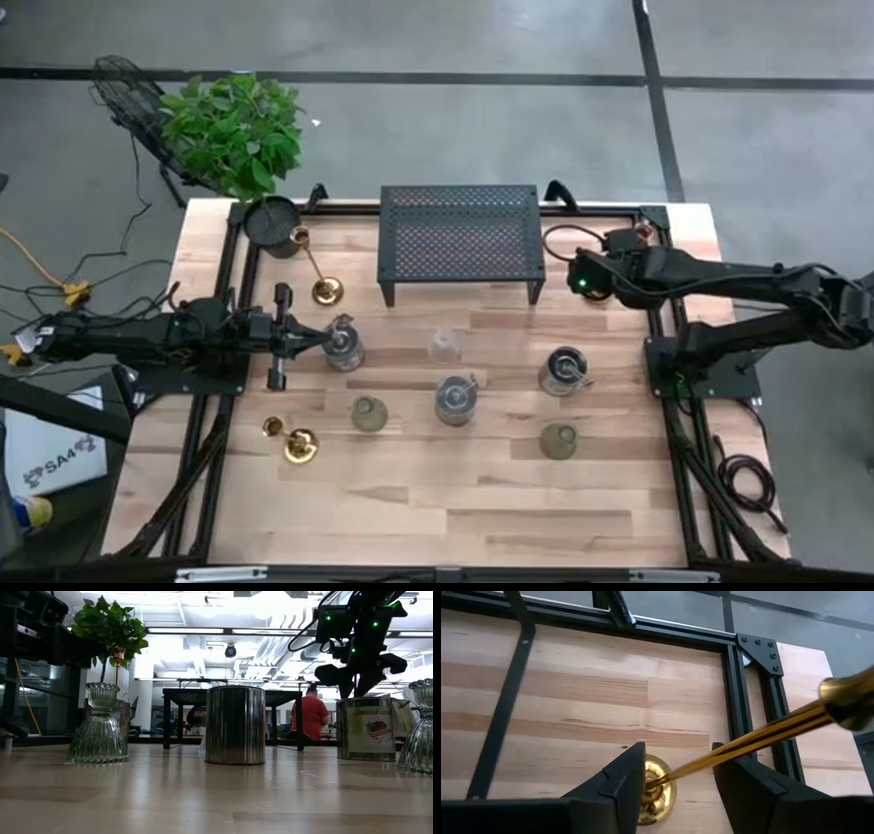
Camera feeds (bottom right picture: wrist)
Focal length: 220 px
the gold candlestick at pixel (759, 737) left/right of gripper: right
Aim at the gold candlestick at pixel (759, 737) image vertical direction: up
